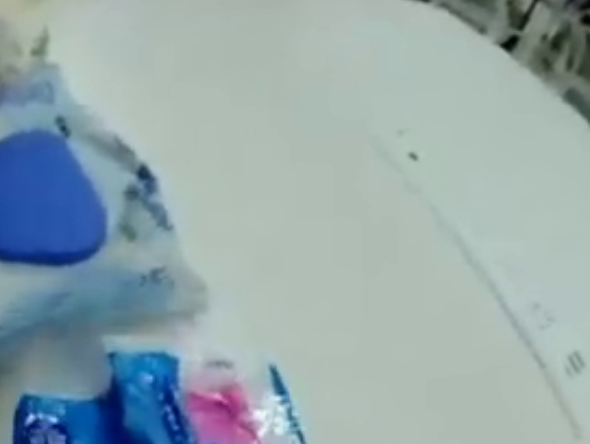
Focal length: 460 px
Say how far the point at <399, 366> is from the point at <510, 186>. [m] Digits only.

0.263

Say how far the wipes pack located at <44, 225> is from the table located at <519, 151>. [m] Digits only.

0.474

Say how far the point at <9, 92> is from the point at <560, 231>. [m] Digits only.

0.463

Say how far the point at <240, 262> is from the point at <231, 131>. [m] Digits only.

0.120

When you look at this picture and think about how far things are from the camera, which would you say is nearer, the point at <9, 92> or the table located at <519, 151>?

point at <9, 92>

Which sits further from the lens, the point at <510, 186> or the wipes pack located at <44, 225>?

point at <510, 186>

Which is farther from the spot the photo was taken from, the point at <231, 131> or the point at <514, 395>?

point at <231, 131>

